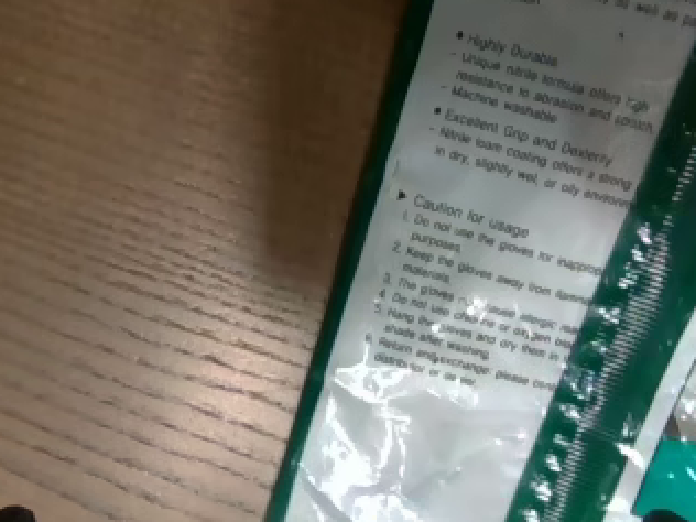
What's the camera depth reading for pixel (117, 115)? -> Maybe 161 millimeters.
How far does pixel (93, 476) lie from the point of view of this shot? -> Somewhere near 178 millimeters.
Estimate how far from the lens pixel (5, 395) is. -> Roughly 176 millimeters from the viewpoint.
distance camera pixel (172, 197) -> 163 millimeters or so.
